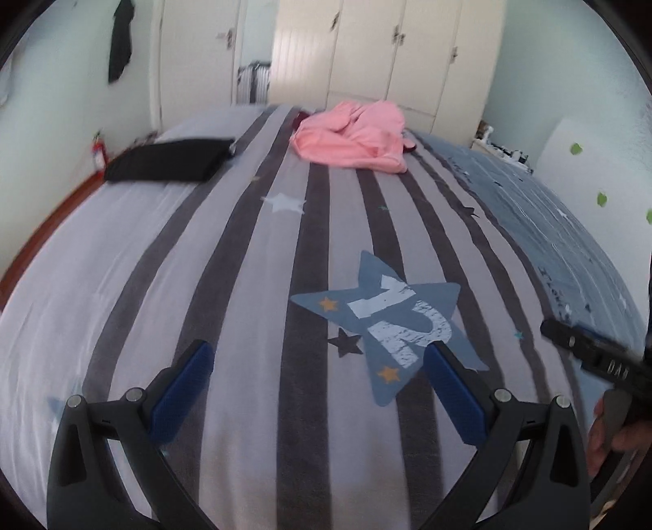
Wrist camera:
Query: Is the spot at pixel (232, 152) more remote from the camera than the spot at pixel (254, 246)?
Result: Yep
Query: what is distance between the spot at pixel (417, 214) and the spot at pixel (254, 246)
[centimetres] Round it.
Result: 29
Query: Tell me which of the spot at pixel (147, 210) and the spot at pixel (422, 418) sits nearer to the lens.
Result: spot at pixel (422, 418)
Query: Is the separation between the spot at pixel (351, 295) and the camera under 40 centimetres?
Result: Yep
